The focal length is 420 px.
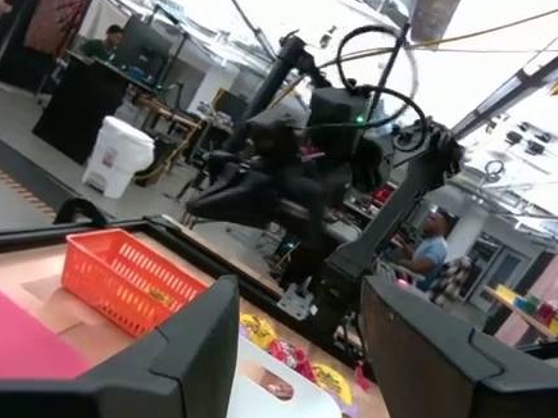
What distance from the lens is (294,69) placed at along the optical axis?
1199 mm

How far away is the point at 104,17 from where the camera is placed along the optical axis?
16.245 ft

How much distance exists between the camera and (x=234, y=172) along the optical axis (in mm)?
448

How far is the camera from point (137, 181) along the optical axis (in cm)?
439.8

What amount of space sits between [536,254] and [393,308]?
16.574 ft

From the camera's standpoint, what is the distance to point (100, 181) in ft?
12.075

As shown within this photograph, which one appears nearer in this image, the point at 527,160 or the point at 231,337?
the point at 231,337

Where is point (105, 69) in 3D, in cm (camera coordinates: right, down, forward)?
(-163.6, -131.0, 386.9)

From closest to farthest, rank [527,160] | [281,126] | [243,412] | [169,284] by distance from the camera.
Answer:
[243,412] < [281,126] < [169,284] < [527,160]

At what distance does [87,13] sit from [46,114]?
1.766 meters

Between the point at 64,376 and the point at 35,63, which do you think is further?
the point at 35,63

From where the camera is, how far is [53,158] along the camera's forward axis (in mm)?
3730

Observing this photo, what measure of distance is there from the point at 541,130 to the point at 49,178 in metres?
4.614

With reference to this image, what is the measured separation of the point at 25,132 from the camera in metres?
3.992

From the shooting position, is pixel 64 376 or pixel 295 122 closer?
pixel 64 376

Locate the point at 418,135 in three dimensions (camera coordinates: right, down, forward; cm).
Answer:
(20.5, -10.9, 62.4)

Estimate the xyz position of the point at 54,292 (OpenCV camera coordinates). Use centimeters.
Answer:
(-24.3, 9.0, 43.4)

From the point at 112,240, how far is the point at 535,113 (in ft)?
15.328

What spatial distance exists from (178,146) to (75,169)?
123.4 centimetres

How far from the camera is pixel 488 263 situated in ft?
14.652

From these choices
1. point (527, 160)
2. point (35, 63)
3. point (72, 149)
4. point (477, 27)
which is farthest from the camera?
point (35, 63)

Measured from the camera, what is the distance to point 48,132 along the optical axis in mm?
3999

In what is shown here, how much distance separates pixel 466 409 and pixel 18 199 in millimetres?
3107
